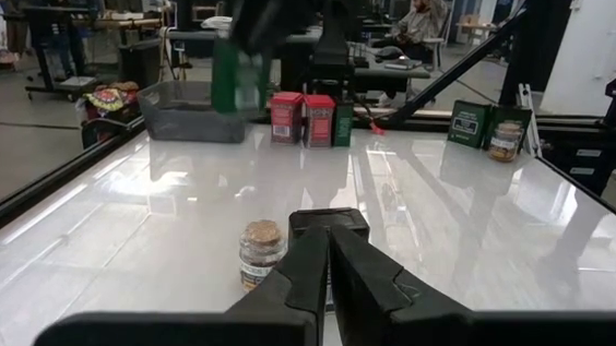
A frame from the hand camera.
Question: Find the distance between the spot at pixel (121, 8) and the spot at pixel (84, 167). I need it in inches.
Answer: About 155.3 inches

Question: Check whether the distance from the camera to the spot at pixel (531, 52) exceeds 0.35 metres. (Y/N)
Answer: Y

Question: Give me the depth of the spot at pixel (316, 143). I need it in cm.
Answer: About 62.6 centimetres

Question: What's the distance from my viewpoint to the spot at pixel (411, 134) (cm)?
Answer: About 71.9 centimetres

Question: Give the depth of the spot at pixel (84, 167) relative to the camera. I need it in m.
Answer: About 0.508 metres

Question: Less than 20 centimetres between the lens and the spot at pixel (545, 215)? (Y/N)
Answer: N

